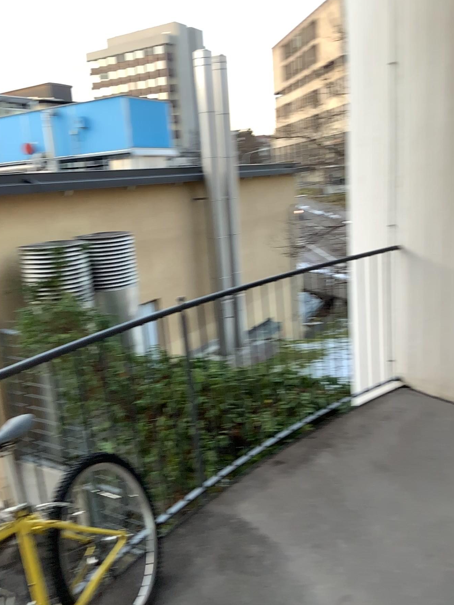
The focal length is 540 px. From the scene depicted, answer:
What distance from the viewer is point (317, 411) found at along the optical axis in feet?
11.3

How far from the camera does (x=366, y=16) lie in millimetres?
3818

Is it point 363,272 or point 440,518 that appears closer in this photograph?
point 440,518

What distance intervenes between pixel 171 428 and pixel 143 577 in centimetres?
63

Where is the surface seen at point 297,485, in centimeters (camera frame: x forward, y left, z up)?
(282, -36, -94)

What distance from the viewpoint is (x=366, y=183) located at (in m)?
3.99

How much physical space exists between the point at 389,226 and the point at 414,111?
31.1 inches

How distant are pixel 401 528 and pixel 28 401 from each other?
1.70m

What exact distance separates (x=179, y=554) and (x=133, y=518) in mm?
318

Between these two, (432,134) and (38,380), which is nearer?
(38,380)

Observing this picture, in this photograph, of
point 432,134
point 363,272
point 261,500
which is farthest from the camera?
point 363,272

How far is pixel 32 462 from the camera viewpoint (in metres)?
1.87

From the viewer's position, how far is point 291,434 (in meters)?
3.29

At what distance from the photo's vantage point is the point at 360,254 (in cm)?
412

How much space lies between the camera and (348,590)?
6.97ft

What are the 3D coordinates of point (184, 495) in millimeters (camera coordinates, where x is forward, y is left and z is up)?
(2665, 208, -940)

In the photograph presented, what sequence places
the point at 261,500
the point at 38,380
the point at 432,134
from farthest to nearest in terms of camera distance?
the point at 432,134
the point at 261,500
the point at 38,380

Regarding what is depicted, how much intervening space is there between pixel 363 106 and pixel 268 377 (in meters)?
2.14

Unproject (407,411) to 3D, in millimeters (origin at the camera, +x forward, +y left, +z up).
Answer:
(3548, -1165, -702)

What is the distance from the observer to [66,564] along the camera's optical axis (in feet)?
5.93

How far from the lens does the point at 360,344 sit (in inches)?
171

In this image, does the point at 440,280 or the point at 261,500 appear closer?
the point at 261,500

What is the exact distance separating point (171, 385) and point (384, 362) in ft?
7.06
